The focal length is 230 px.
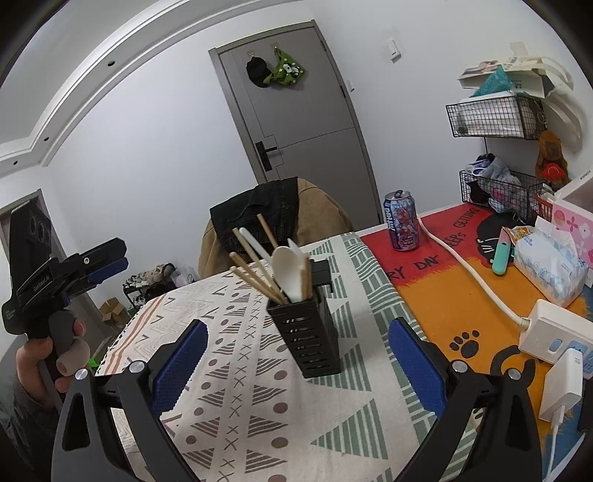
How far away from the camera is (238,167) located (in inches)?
63.77

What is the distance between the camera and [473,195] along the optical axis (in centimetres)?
47.5

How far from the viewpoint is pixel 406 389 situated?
0.19 m

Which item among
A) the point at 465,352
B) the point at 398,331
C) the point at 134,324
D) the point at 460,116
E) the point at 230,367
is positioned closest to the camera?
the point at 398,331

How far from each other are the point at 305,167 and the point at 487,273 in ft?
5.12

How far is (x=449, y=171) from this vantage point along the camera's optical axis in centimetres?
73.4

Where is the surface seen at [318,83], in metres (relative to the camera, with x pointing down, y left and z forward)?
(-1.296, -0.170, 1.366)

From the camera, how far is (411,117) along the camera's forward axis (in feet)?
2.72

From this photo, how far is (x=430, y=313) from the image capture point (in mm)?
279

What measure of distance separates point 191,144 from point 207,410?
179.8 centimetres

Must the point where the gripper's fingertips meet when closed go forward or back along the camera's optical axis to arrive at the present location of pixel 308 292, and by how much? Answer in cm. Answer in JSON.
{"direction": "forward", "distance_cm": 5.9}

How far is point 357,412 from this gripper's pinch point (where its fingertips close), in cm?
15.6

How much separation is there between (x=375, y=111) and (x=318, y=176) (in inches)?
27.31

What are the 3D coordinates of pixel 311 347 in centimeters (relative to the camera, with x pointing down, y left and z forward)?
(9.8, -1.6, 22.6)

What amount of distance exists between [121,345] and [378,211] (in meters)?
1.93

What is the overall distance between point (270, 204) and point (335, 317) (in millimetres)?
457

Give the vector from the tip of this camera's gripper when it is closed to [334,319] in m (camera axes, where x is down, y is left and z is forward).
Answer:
(0.060, -0.056, 0.200)

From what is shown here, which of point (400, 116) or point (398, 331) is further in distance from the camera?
point (400, 116)

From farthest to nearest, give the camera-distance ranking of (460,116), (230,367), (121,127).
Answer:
(121,127) → (460,116) → (230,367)

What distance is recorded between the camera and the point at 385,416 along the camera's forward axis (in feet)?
0.57

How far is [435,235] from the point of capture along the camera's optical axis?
444 millimetres

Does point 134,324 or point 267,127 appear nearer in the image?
point 134,324

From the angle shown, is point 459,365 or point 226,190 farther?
point 226,190

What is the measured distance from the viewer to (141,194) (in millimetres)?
1613

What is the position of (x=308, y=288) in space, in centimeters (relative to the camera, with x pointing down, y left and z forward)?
(2.7, -1.0, 18.2)

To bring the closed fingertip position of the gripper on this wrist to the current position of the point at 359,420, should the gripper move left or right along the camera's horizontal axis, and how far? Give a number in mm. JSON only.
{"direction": "right", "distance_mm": 63}

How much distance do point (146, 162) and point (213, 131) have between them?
0.66m
